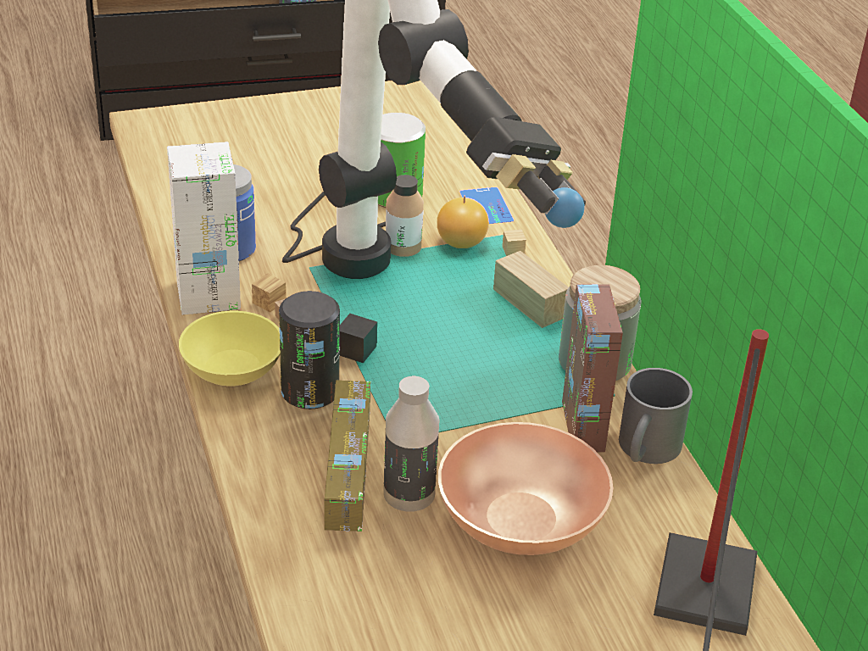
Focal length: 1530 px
estimated 3D distance, the bottle at (404, 217) to the block at (358, 337) - 0.2 m
estimated 3D distance, the spot at pixel (750, 534) to the box at (204, 227) - 1.0 m
estimated 3D distance, the spot at pixel (614, 48) to the spot at pixel (411, 91) - 1.7 m
estimated 3D distance, the spot at pixel (579, 467) to the spot at pixel (598, 561) - 0.1 m
